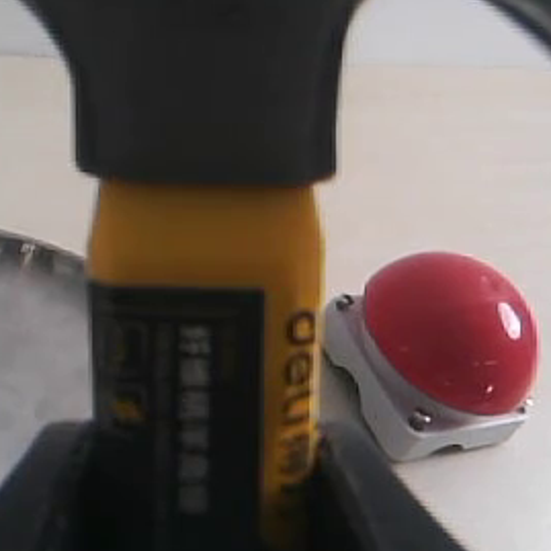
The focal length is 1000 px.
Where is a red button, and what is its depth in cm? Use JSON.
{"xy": [447, 320], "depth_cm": 47.5}
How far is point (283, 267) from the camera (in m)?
0.093
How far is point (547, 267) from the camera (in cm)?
64.5
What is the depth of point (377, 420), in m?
0.485
